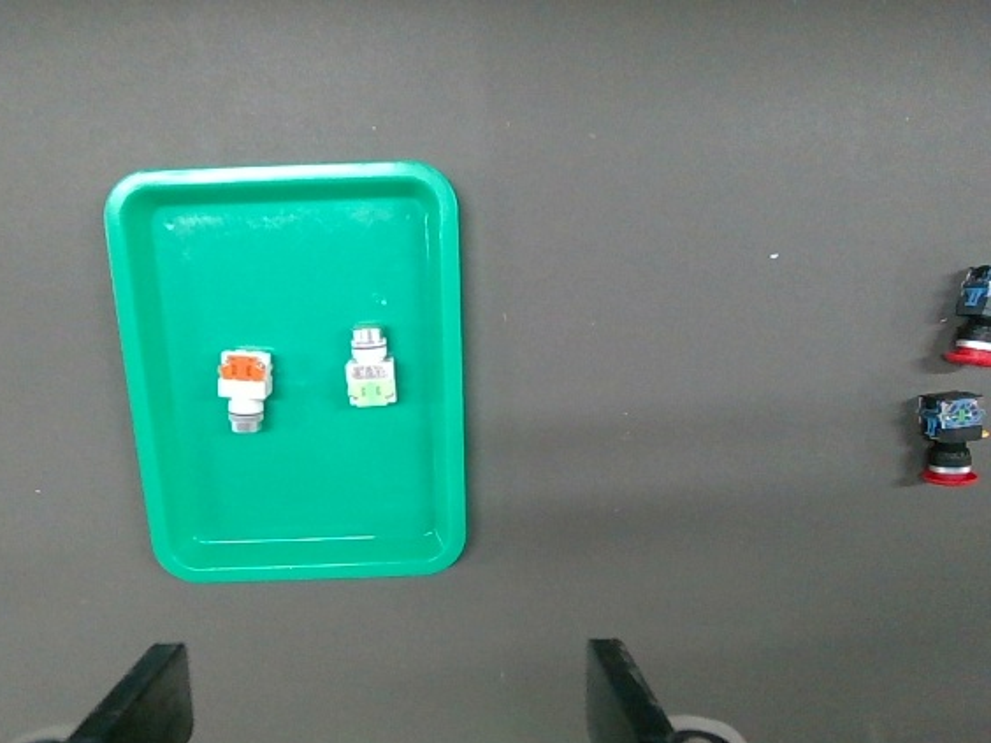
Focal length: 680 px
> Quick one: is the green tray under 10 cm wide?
no
